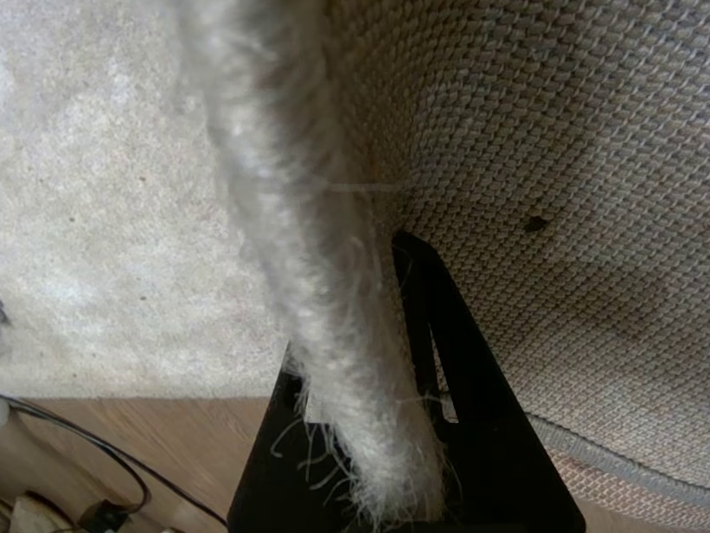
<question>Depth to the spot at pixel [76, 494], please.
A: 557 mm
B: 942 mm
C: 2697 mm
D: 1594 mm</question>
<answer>B</answer>
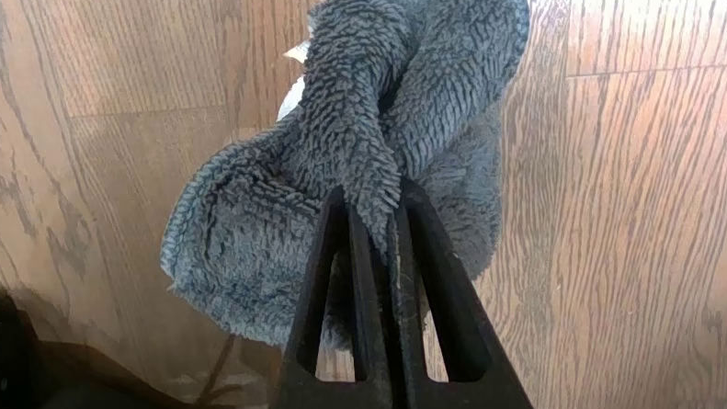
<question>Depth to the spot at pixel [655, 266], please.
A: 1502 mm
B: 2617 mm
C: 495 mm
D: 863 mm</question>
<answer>C</answer>
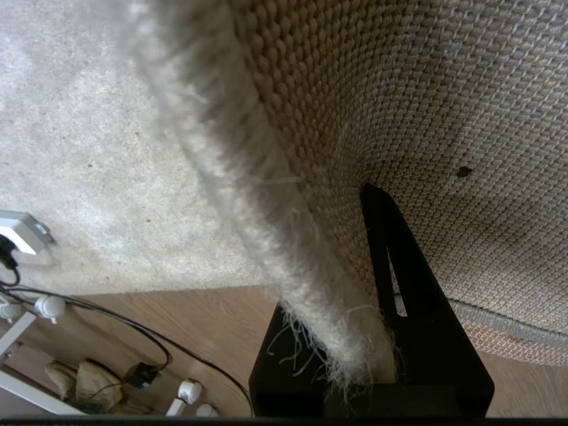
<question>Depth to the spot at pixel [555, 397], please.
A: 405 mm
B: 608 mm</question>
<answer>A</answer>
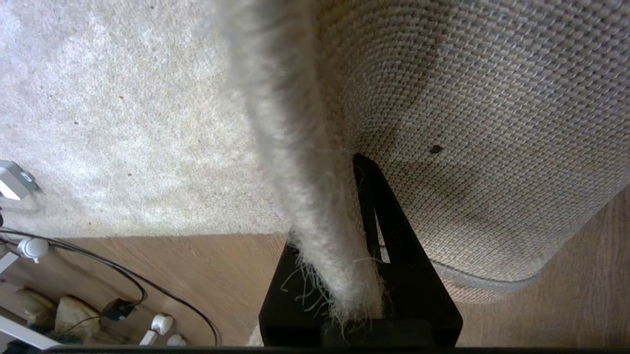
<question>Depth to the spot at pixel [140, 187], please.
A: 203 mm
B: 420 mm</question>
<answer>B</answer>
